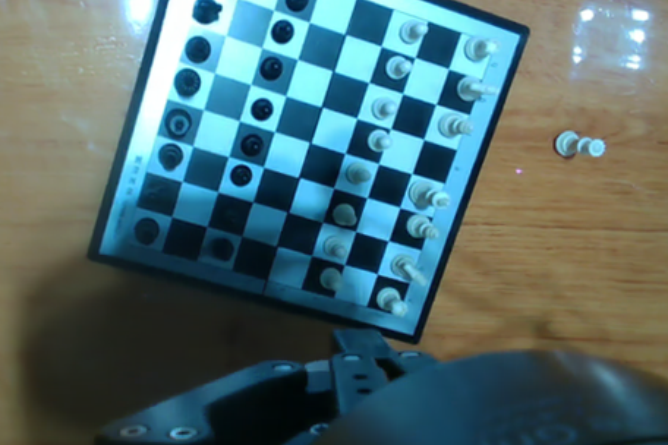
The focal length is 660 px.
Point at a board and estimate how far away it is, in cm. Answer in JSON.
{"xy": [255, 122], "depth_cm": 39.7}
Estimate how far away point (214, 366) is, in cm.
43.3
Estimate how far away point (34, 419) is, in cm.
42.5
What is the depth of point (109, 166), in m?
0.405
